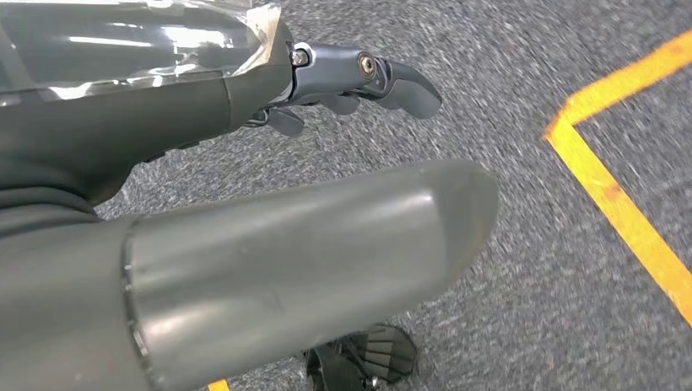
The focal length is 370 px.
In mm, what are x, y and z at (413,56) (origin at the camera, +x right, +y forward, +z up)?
(132, 711, 272)

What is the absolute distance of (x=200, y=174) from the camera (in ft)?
2.554

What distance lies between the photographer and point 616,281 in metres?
0.595

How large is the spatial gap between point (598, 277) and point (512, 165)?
0.774ft

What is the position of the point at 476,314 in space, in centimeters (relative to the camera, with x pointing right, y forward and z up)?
(23.3, 64.3, -21.3)

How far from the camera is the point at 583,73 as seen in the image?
63.8 centimetres

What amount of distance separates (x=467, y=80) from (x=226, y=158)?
50.9 cm

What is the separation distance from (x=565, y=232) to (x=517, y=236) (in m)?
0.078

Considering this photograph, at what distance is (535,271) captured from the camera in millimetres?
628

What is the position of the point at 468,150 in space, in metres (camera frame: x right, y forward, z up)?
(0.227, 0.668, 0.083)

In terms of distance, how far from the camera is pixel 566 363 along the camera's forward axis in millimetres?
601

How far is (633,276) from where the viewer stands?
0.589 metres

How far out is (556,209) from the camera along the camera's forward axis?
62.7 centimetres

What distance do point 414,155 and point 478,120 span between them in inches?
5.25

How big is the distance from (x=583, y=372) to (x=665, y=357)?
0.401 ft

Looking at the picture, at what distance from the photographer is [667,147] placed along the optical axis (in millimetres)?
596

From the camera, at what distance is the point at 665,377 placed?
56.4cm

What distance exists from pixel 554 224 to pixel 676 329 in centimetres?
23.8
